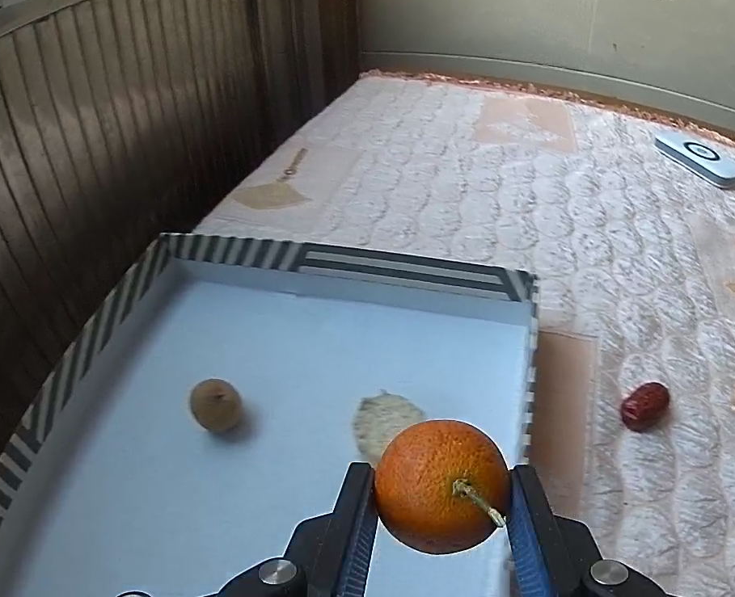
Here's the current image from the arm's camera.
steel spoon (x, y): Not in view
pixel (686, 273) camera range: 298 millimetres
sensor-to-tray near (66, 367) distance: 221 millimetres
